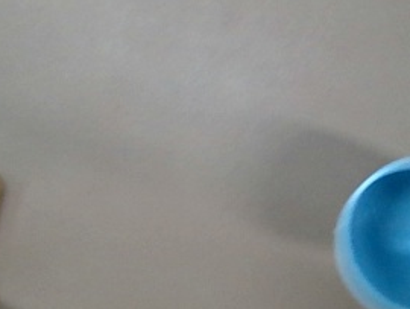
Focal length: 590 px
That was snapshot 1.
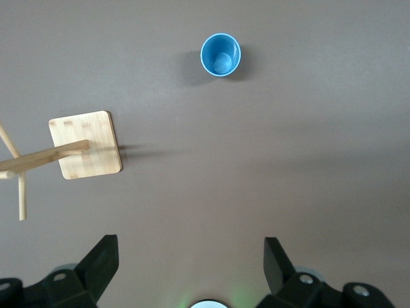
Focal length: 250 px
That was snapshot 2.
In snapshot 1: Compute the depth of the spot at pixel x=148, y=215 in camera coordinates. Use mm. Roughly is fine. 431mm
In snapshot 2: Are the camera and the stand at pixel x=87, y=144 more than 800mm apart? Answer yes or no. No
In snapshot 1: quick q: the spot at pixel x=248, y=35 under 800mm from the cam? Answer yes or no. Yes
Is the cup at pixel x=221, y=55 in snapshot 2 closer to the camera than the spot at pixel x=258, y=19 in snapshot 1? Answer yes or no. No
